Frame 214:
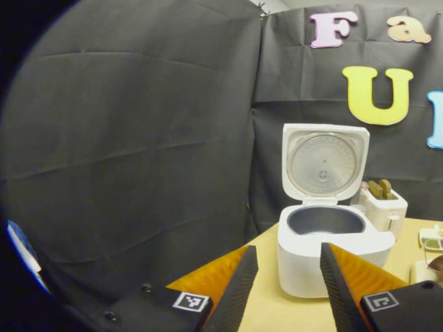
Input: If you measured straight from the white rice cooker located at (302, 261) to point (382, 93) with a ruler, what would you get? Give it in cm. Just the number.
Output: 89.5
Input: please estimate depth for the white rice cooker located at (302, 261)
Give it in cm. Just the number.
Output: 29.3
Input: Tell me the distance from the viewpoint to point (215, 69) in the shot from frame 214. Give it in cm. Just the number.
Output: 88.3
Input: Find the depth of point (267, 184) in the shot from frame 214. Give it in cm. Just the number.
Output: 111.8
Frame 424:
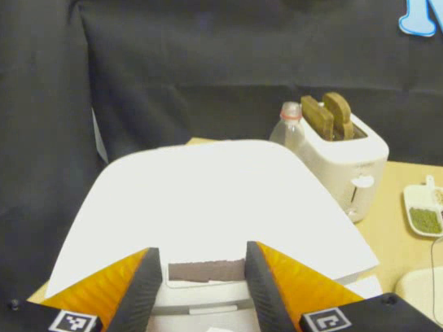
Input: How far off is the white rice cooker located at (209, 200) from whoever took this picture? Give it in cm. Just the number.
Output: 22.6
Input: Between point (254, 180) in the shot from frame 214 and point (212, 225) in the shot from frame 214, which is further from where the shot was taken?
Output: point (254, 180) in the shot from frame 214
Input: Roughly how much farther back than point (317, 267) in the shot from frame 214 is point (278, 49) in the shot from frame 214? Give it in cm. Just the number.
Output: 70.5
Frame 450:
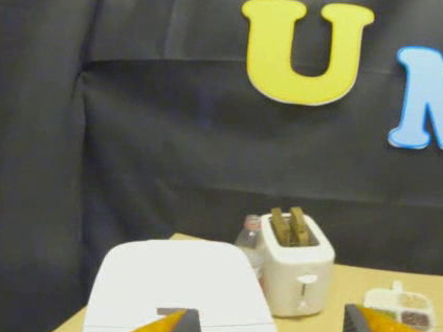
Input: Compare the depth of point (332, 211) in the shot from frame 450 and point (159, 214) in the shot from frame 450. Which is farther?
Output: point (159, 214) in the shot from frame 450
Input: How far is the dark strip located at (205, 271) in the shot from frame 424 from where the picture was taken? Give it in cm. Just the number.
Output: 15.1
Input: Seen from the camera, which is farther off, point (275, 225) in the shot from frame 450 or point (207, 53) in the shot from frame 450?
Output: point (207, 53) in the shot from frame 450
